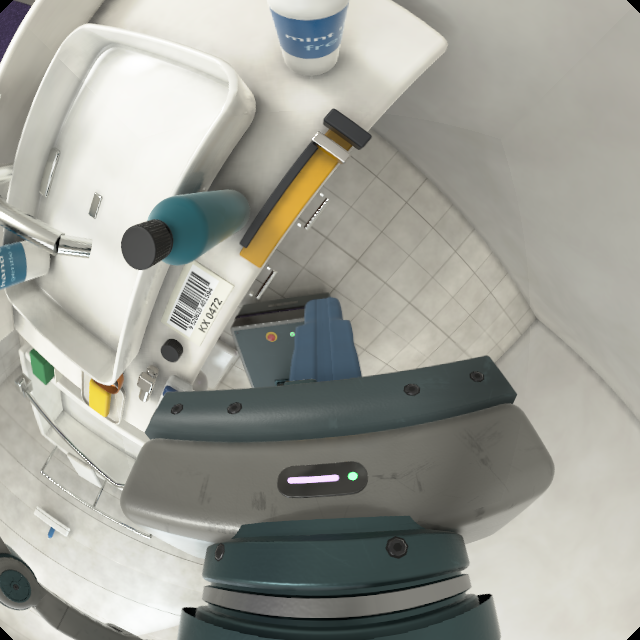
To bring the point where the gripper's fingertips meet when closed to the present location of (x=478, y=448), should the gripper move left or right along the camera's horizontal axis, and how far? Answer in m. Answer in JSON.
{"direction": "right", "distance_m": 0.033}

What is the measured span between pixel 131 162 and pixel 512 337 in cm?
197.1

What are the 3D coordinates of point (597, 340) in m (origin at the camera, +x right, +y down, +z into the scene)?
(1.108, 0.082, 0.651)

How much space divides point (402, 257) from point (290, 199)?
1021mm

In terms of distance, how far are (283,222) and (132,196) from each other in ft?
0.747

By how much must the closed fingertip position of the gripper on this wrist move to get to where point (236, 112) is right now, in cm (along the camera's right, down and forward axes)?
(-8.6, -20.2, 3.7)

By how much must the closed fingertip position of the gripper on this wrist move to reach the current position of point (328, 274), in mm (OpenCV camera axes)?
(38, -211, 1088)

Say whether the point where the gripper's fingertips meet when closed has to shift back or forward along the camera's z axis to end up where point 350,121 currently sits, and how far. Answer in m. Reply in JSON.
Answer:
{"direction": "forward", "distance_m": 0.068}

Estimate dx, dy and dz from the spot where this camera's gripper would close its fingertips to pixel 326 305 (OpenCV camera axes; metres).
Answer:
(0.001, -0.004, -0.014)

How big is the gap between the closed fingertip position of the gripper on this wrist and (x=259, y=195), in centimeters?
22.1

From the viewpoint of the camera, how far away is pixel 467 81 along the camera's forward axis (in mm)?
297

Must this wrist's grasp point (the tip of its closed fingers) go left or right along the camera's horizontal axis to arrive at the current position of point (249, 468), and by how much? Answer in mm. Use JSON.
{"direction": "left", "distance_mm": 19}

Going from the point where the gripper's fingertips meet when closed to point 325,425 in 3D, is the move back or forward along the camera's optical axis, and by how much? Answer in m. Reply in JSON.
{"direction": "back", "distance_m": 0.101}

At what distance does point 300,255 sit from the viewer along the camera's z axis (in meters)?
1.206

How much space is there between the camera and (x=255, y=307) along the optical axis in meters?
1.226

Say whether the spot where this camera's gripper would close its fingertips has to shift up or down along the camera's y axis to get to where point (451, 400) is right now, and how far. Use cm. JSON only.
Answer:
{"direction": "down", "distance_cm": 2.6}

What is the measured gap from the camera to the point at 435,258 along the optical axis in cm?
121.2

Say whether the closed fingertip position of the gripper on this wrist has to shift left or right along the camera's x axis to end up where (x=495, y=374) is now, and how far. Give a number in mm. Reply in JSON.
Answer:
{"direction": "right", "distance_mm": 50}

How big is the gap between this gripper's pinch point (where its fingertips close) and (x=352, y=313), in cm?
120.1

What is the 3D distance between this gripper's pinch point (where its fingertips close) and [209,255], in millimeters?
249
